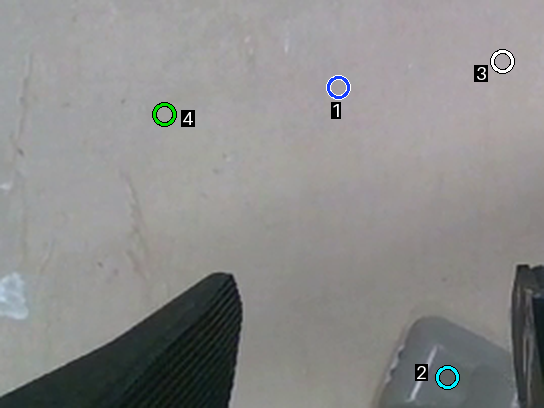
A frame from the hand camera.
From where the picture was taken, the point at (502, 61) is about 39.8 centimeters away.
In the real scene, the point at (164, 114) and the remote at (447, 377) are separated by 15.7 centimeters, point to point.
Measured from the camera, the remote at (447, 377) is 35.0 centimeters away.
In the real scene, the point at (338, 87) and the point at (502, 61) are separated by 8.3 centimeters, point to point.
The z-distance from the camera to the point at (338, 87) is 38.1 centimeters.
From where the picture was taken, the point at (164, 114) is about 36.6 centimeters away.
